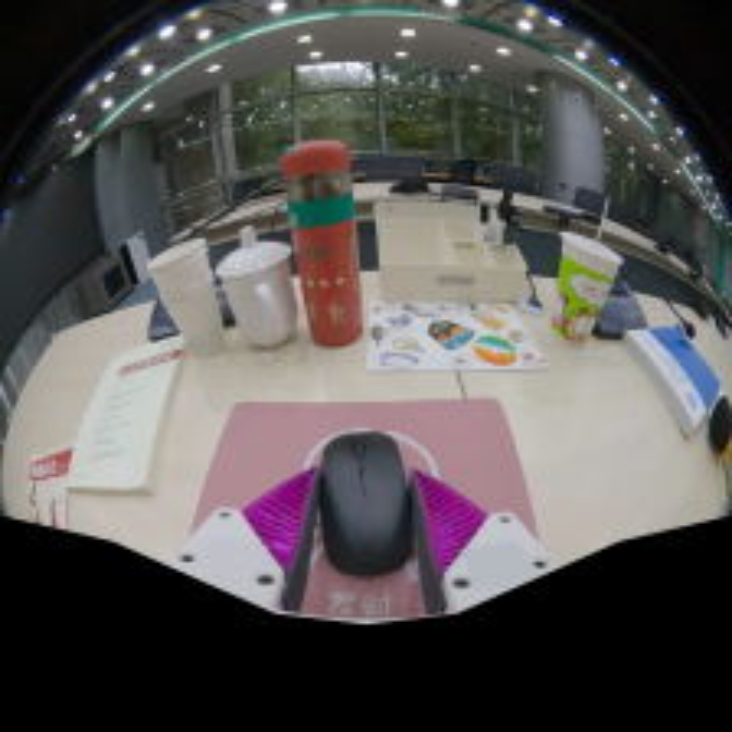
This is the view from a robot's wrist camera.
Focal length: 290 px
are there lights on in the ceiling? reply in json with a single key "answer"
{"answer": "yes"}
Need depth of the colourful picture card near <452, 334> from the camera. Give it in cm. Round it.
33 cm
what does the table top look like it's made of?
it looks like pale wood or a wood-effect laminate.
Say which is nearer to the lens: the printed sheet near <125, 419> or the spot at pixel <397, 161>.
The printed sheet near <125, 419>
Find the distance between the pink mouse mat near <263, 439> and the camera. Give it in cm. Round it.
23 cm
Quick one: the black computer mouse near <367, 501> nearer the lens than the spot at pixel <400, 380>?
Yes
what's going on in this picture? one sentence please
a gripper is around a black computer mouse on a table in a meeting room, with cups, a red bottle, papers and a storage box behind it.
